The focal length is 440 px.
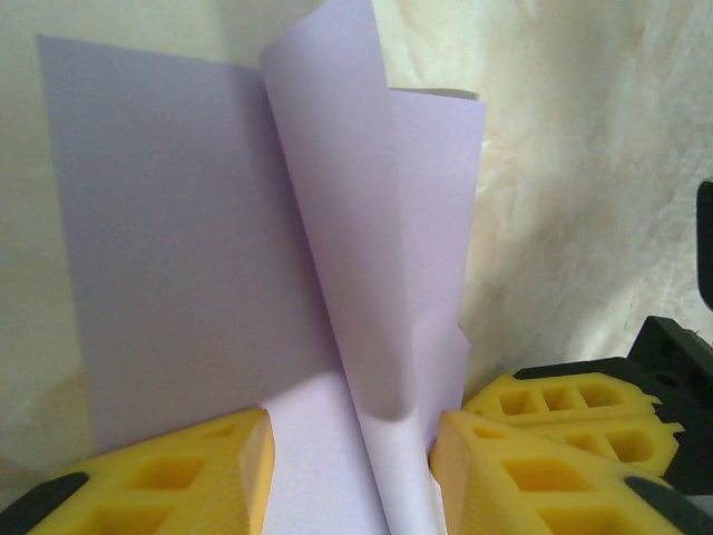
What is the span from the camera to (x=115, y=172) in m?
0.06

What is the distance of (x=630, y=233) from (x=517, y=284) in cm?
10.8

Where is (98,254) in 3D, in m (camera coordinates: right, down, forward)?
(-0.038, -0.002, 0.066)

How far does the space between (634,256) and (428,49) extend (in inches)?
7.67

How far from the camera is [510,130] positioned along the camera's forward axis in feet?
0.42

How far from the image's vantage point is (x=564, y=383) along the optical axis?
0.460ft

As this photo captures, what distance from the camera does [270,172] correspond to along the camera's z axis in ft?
0.27

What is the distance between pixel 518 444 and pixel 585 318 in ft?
0.51

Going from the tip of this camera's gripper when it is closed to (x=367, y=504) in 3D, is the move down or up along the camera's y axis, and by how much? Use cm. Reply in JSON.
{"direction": "down", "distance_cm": 3.3}

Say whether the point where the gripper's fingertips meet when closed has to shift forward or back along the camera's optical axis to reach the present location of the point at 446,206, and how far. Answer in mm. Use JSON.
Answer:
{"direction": "forward", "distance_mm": 24}

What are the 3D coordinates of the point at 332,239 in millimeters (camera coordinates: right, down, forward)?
(-3, -6, 78)

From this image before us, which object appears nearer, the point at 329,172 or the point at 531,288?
the point at 329,172

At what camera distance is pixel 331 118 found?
0.07m

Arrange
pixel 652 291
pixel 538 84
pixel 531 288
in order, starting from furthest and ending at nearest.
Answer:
1. pixel 652 291
2. pixel 531 288
3. pixel 538 84

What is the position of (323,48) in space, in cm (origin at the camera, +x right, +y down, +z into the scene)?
(-0.4, -3.2, 6.3)

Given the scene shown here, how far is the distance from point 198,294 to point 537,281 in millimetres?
129

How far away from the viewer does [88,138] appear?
0.201ft

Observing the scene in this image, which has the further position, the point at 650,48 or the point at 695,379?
the point at 650,48

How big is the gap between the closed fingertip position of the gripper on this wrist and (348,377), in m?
0.01

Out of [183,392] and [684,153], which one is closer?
[183,392]

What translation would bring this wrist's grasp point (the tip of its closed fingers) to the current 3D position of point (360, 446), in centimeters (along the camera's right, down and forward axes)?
(0.2, 1.3, 2.4)

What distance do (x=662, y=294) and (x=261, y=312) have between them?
1.009 ft

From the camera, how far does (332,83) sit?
2.58 inches

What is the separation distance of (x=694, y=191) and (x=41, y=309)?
355 millimetres

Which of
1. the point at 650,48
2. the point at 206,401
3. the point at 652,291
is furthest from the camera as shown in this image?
the point at 652,291

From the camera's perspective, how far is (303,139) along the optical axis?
69 mm

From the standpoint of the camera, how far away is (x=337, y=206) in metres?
0.07
